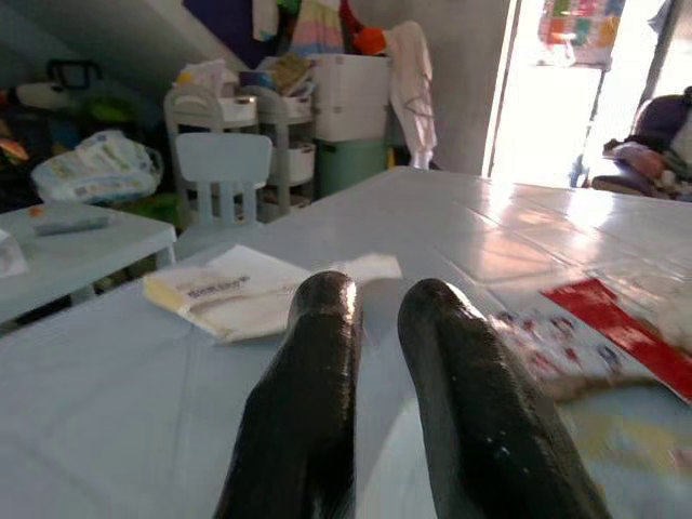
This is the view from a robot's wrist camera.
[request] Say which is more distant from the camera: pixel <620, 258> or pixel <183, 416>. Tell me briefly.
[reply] Pixel <620, 258>, I'd say.
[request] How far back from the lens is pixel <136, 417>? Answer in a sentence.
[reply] The camera is 20.7cm from pixel <136, 417>.
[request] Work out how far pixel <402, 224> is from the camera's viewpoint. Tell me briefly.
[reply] 51.0cm.
